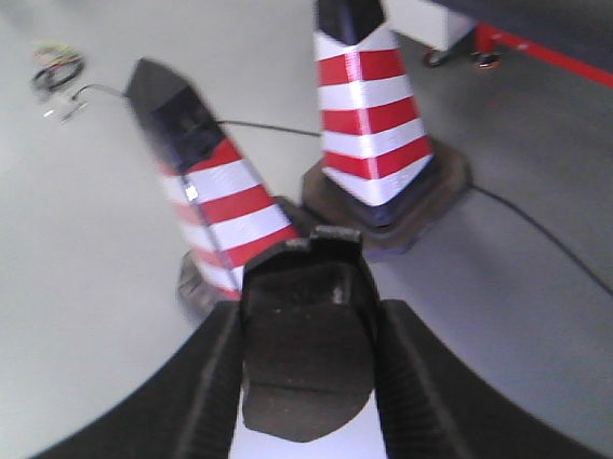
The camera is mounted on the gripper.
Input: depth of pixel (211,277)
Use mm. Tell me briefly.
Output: From the viewpoint of this photo, pixel (211,277) is 1177 millimetres away.
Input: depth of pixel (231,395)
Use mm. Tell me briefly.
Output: From the viewpoint of this photo, pixel (231,395) is 121 millimetres away.
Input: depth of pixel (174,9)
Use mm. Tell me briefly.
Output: From the viewpoint of this photo, pixel (174,9) is 2086 millimetres away.
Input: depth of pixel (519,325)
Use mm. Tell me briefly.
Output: From the viewpoint of this photo, pixel (519,325) is 1099 millimetres away.
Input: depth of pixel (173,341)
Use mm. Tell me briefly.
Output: From the viewpoint of this photo, pixel (173,341) is 1269 millimetres away.
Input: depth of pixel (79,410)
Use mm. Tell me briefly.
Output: From the viewpoint of this photo, pixel (79,410) is 1220 millimetres away.
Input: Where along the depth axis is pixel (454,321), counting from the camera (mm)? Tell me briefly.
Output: From where the picture was taken, pixel (454,321) is about 1137 millimetres away.
